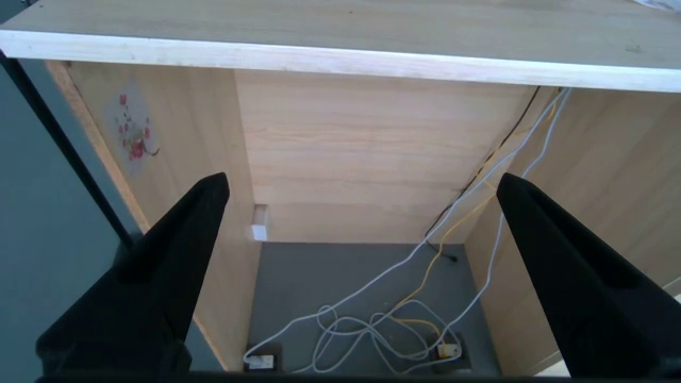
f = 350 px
nearest to cam (point (414, 168)|point (294, 267)): point (414, 168)
closer one (point (571, 154), point (469, 235)): point (571, 154)
point (547, 245) → point (571, 154) length (cm): 81.7
point (431, 230) observed depth (cm): 119.9
real distance point (294, 267) to point (414, 168) (cm): 50.1
point (472, 211) z distance from camera (cm): 113.5
range to point (547, 245) (cm): 10.2
